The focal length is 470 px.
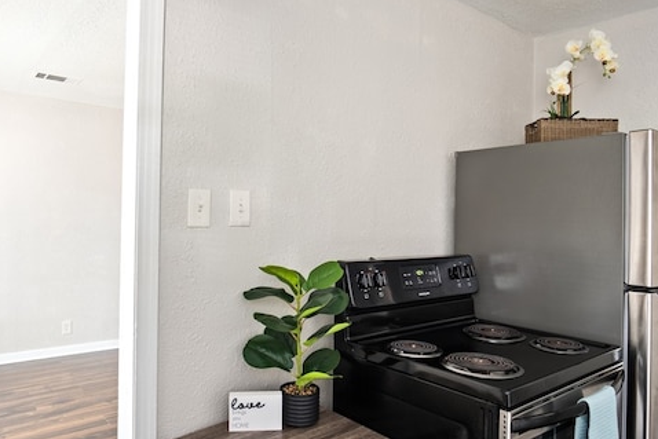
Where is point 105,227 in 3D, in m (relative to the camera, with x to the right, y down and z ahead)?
(-2.26, 0.08, 4.59)

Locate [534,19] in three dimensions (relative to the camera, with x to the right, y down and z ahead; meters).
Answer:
(1.04, -1.02, 2.51)

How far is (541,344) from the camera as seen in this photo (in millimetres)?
1659

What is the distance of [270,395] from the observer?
1357 millimetres

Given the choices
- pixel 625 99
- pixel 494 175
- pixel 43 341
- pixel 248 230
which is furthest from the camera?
pixel 43 341

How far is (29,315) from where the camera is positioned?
411 centimetres

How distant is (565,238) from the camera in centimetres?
183

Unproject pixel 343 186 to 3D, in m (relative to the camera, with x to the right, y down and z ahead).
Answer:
(0.05, -0.12, 1.79)

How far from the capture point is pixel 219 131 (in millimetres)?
1444

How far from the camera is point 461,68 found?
2.31 meters

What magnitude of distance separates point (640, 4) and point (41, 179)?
456 centimetres

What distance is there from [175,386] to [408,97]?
1.46m

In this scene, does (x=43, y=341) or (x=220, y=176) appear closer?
(x=220, y=176)

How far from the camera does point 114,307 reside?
4.66 metres

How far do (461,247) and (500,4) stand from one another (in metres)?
1.17

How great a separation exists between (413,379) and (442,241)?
95cm

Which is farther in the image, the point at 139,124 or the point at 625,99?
the point at 625,99

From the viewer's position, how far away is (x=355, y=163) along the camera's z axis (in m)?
1.84

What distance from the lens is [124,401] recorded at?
4.18 feet

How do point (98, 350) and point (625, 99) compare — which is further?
point (98, 350)

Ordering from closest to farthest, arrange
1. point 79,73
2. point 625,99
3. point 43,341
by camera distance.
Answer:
point 625,99
point 79,73
point 43,341

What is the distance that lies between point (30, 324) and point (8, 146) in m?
1.62

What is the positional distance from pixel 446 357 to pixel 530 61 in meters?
1.99
